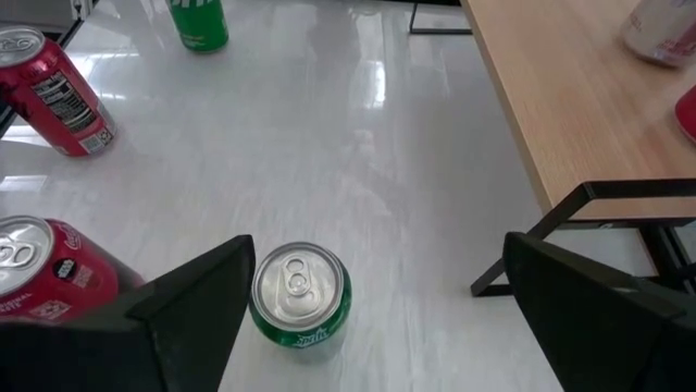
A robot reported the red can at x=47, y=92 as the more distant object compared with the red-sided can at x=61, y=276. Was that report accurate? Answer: yes
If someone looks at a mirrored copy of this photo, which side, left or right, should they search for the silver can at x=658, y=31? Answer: left
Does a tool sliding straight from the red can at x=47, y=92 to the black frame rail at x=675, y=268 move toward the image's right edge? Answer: yes
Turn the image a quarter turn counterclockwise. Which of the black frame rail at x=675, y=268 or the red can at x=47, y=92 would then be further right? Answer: the black frame rail
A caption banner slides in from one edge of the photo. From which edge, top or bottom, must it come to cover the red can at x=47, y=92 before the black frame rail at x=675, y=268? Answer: top
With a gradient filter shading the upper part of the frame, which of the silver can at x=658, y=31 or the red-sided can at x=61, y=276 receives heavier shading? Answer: the silver can
